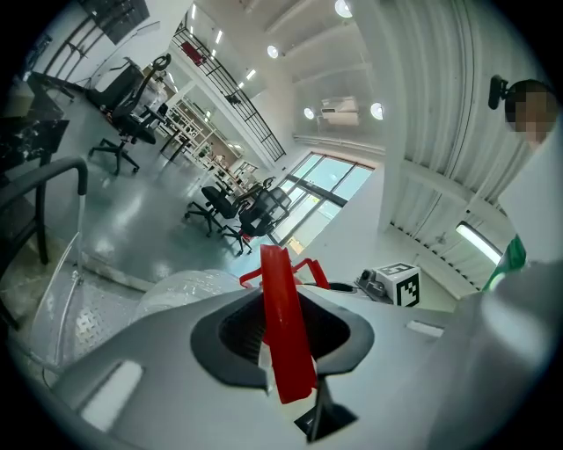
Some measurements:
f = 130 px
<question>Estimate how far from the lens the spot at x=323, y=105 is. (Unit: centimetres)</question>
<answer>Somewhere near 411.9cm.</answer>
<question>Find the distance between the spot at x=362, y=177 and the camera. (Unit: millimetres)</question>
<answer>Depth: 4090mm.</answer>
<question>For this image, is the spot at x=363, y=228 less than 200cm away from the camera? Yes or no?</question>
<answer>No</answer>
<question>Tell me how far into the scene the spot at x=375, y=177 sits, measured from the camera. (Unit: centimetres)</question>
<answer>About 344.7cm.</answer>
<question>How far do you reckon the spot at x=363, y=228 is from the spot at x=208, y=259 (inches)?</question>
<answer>approx 134.6in</answer>
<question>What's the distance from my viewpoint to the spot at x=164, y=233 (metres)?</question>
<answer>It's roughly 0.976m from the lens.</answer>
